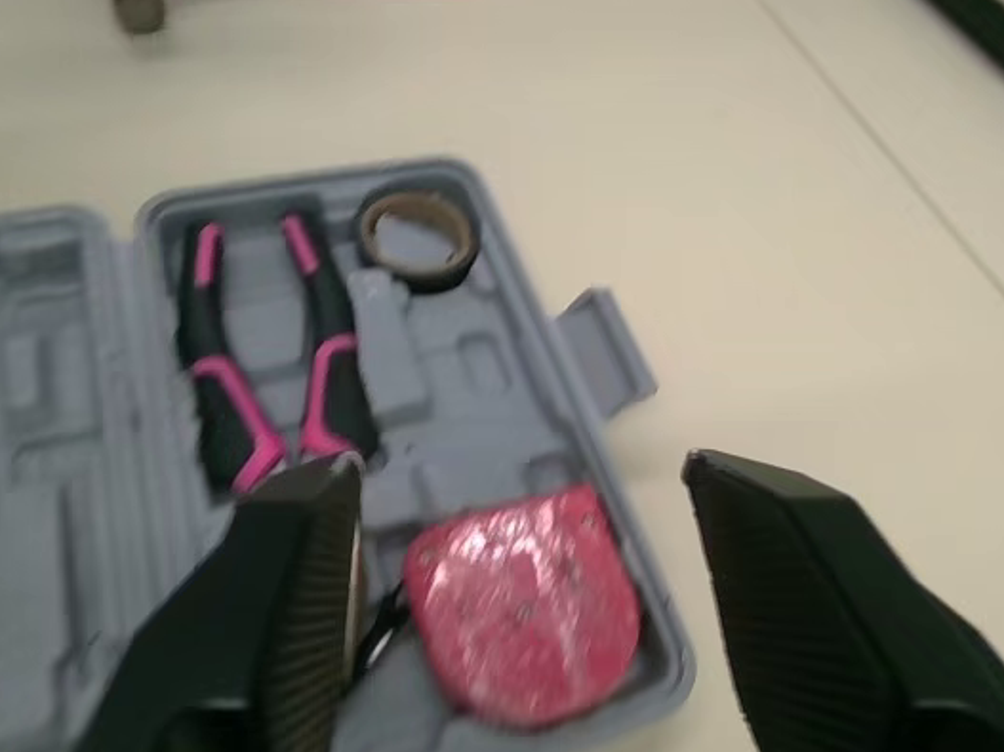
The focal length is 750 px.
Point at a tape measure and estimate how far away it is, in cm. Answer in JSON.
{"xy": [522, 600], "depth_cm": 19.9}
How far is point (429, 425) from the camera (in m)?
0.236
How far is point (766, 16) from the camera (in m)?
0.398
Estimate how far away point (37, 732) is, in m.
0.179
